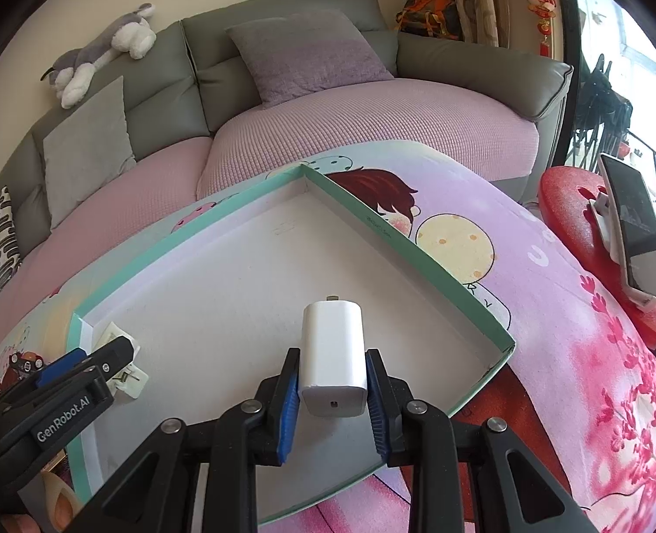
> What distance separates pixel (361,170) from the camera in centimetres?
It's about 27.0 cm away.
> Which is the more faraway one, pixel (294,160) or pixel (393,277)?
Pixel (294,160) is the farther one.
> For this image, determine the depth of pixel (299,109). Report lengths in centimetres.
Roughly 52.5 cm from the viewpoint.
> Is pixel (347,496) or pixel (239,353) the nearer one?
pixel (347,496)
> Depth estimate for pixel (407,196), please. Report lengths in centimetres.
Roughly 22.5 cm from the viewpoint.
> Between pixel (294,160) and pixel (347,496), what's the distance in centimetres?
~40.2 cm
